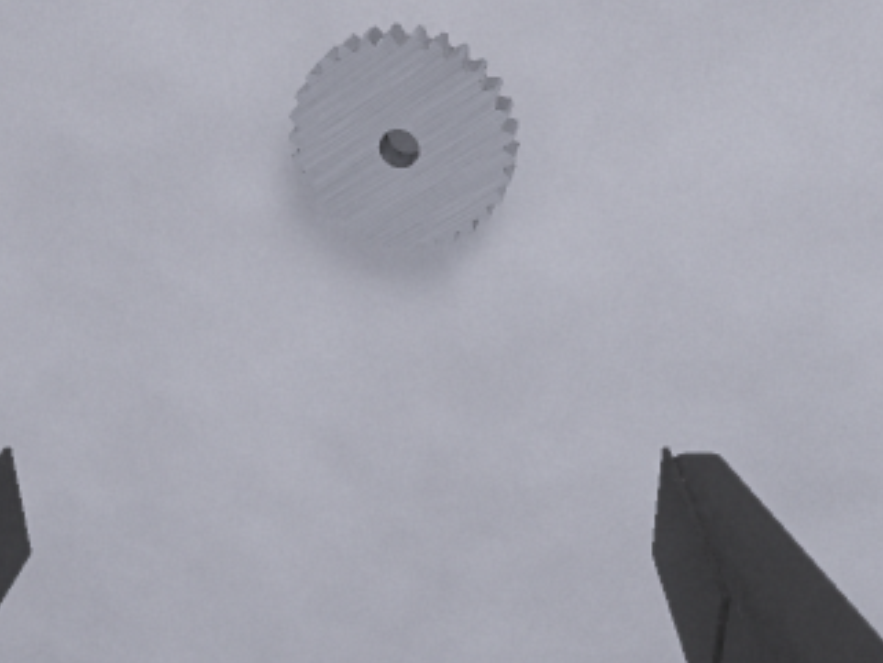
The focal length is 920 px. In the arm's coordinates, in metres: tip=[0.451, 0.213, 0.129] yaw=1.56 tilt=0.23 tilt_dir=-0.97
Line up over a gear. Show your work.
Gear: pixel (416, 100)
Spot straight below the gripper: (490, 114)
Error right in the image ~ -0.015 m
Error up in the image ~ 0.003 m
Image right, in the arm's axes = (cos(yaw), sin(yaw)) = (cos(1.56), sin(1.56)) = (0.011, 1.000)
Image up, in the arm's axes = (-sin(yaw), cos(yaw)) = (-1.000, 0.011)
Move = error right * image right + error up * image up = -0.015 * (0.011, 1.000) + 0.003 * (-1.000, 0.011) = (-0.003, -0.015) m
New position = tip + move = (0.451, 0.213) + (-0.003, -0.015) = (0.448, 0.198) m
Distance to move = sqrt((-0.003)**2 + (-0.015)**2) = 0.015 m
Lined up before moving (within 0.02 m)? 0.015 < 0.02, so yes
